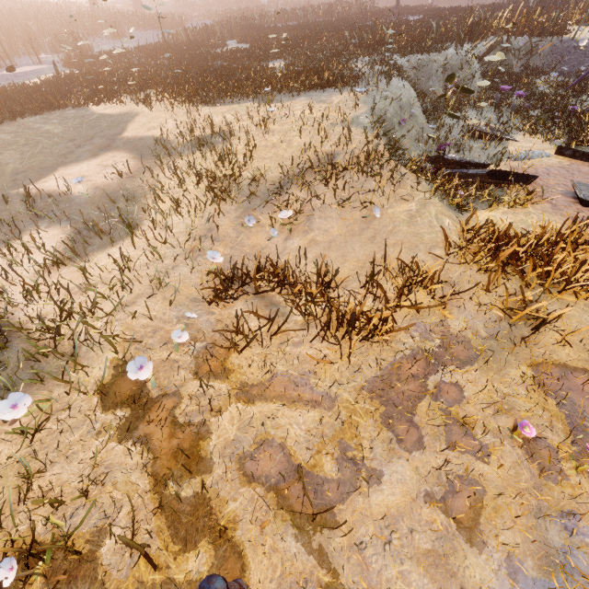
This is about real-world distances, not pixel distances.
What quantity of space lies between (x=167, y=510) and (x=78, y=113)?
1113 centimetres

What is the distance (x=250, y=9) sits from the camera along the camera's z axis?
38.5 meters

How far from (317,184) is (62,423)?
196 inches

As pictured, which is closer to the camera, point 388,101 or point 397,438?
point 397,438

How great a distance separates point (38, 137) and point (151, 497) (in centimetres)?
970

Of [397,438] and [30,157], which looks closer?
[397,438]

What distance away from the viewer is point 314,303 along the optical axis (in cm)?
358

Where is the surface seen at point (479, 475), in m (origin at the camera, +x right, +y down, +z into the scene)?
(1.54, 1.50, 2.44)

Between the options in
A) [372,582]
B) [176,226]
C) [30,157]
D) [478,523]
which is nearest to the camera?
[372,582]

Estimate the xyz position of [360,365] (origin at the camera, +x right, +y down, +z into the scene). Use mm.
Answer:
(674, 731, 3018)

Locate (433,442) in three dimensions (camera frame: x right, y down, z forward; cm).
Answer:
(124, 132, 264)

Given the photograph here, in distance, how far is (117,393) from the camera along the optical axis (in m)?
3.10

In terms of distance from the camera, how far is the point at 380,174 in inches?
210

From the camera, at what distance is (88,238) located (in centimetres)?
509

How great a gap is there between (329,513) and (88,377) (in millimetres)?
2754

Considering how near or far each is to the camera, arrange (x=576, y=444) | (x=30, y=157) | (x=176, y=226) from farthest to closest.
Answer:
(x=30, y=157) → (x=176, y=226) → (x=576, y=444)

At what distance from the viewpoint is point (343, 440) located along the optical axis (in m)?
2.70

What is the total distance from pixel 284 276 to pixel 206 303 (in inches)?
46.7

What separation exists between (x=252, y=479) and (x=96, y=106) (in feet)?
38.4

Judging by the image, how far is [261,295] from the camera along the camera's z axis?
4.30 m

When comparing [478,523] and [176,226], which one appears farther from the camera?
[176,226]

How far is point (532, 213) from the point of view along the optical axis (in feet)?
18.4

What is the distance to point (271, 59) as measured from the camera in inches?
521
